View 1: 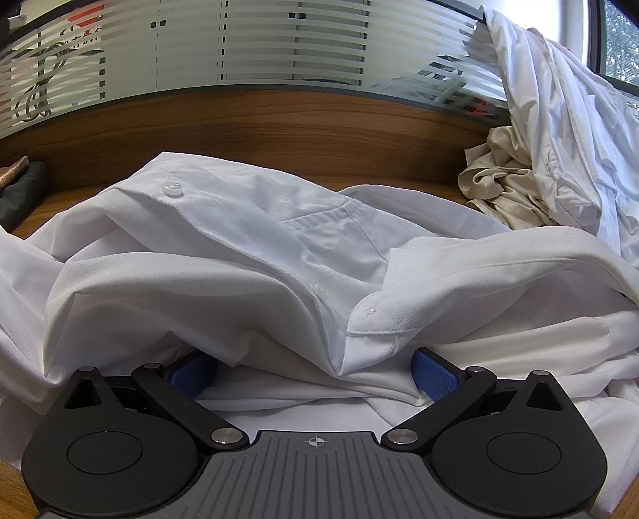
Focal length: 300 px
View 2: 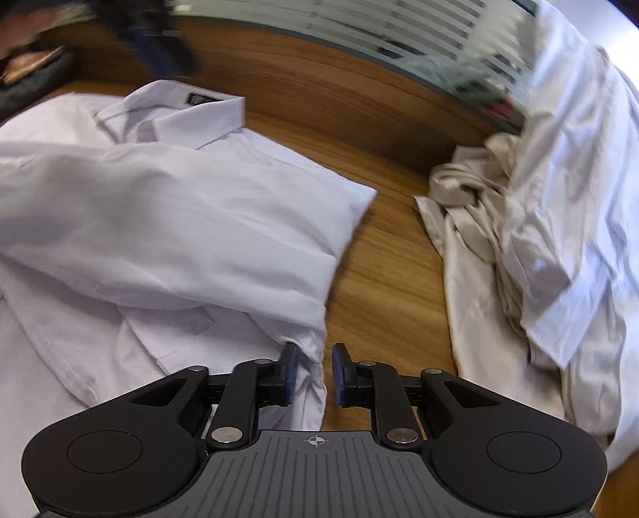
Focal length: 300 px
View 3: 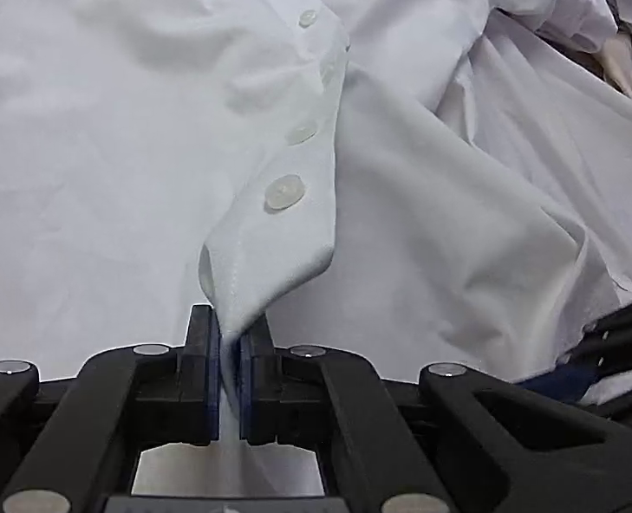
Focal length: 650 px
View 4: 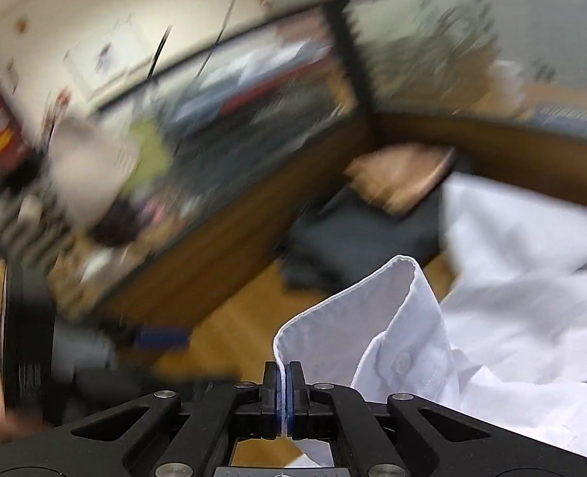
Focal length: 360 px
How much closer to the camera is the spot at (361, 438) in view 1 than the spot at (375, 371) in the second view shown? 3.4 cm.
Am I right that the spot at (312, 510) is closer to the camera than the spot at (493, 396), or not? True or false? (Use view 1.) True.
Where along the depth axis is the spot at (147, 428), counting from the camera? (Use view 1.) About 5.2 cm.
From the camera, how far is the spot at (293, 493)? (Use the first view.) About 4.1 cm.
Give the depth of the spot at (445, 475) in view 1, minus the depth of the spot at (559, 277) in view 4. -24.4 cm.
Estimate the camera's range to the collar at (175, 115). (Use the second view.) About 24.7 cm.
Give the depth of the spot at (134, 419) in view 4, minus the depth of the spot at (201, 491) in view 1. 3.4 cm.
